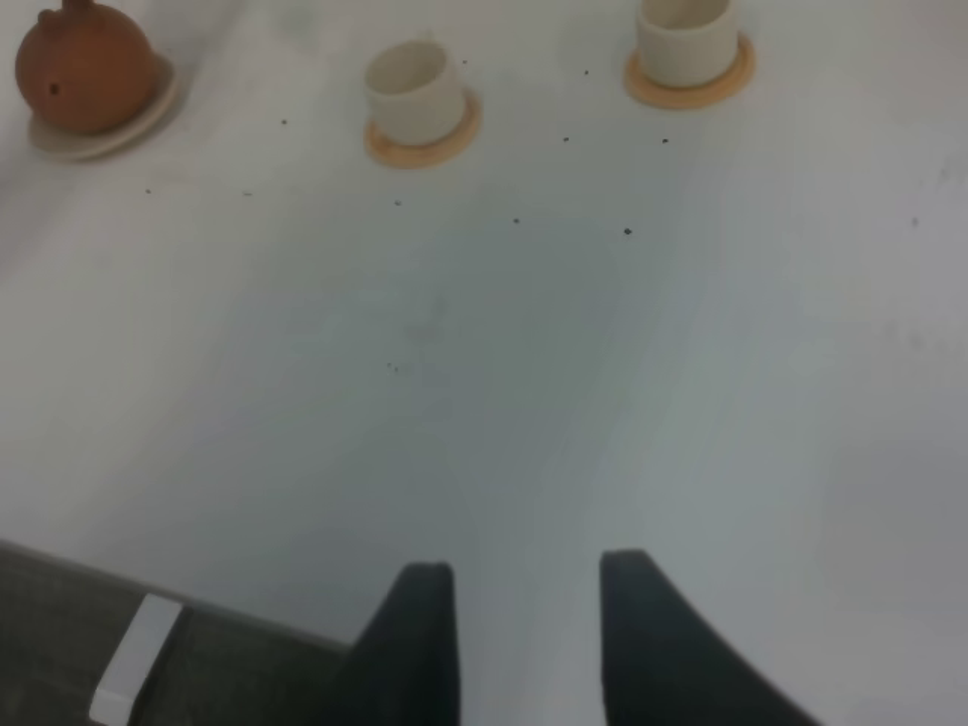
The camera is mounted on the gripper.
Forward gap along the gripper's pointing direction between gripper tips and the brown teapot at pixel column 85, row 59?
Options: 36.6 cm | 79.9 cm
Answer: 36.6 cm
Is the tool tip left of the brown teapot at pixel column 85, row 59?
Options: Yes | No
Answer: No
